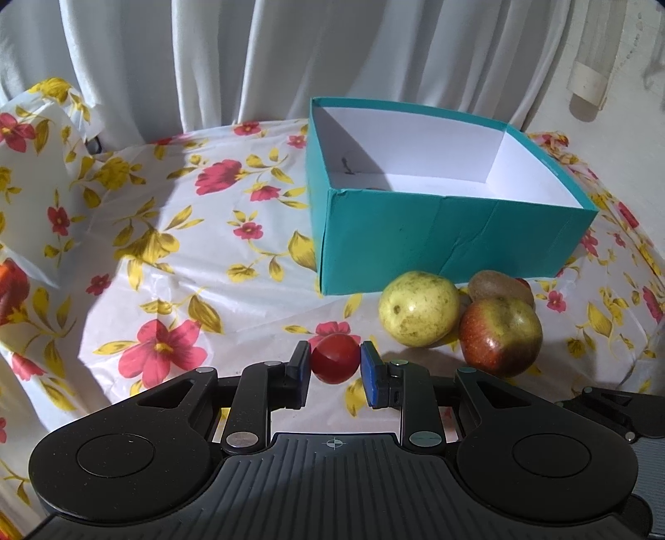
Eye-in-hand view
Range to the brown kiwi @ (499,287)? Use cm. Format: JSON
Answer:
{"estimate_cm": 25}
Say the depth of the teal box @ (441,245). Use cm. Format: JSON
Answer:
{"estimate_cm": 24}
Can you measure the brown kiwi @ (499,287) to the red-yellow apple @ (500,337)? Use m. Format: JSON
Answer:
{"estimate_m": 0.07}
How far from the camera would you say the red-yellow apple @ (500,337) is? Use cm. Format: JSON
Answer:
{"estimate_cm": 20}
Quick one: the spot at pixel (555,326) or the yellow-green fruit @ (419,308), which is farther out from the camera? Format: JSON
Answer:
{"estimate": "spot at pixel (555,326)"}
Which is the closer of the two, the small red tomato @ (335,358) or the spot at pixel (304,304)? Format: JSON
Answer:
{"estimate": "small red tomato @ (335,358)"}
